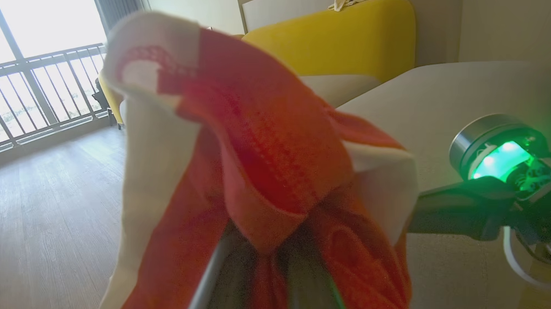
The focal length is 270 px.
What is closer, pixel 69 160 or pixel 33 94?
pixel 69 160

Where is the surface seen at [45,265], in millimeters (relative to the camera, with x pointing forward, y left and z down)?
(980, 874, 422)

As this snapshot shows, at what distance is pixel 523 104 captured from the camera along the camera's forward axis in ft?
1.92

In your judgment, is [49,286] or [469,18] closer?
[49,286]

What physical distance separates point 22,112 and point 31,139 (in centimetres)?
29.9

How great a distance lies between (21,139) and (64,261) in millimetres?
2588

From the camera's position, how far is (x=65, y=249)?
1051 mm

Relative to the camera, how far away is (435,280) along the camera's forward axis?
1.167 ft

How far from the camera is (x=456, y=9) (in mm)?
1202

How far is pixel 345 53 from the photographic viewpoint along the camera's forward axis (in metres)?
1.35

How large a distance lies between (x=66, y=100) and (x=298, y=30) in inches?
112.83

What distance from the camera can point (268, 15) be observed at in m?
1.90

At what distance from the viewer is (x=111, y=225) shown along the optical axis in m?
1.14

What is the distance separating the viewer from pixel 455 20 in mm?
1226

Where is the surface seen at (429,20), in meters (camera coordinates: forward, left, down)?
(1.236, -0.708, -0.619)

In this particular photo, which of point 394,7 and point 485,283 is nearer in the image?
point 485,283

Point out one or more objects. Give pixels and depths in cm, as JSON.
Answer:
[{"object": "balcony railing", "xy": [18, 97], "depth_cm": 265.8}, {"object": "yellow armchair", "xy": [342, 37], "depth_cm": 133.7}]

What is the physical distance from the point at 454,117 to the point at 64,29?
148.89 inches
